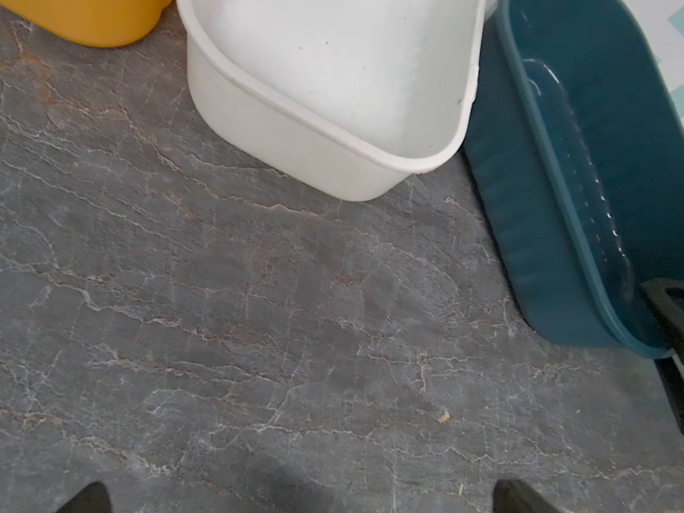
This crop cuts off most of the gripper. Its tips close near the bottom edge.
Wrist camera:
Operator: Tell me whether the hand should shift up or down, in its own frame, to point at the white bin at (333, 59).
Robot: It's up in the gripper's frame.
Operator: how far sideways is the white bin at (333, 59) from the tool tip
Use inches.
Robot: My estimate is 1.0 in to the right.
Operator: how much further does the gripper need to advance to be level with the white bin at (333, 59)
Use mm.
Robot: Around 257 mm to go.
